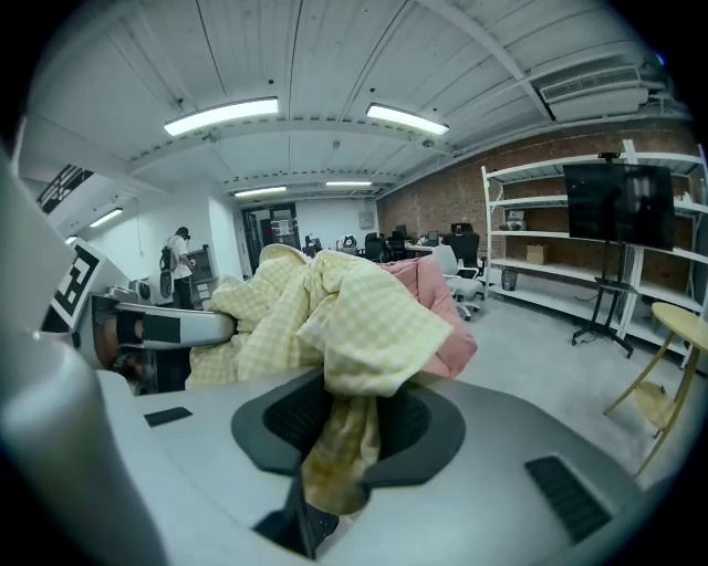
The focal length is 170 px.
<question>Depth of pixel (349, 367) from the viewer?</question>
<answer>0.08 m</answer>
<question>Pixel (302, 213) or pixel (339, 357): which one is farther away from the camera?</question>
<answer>Pixel (302, 213)</answer>
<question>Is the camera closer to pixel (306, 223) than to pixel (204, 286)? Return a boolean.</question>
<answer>False</answer>
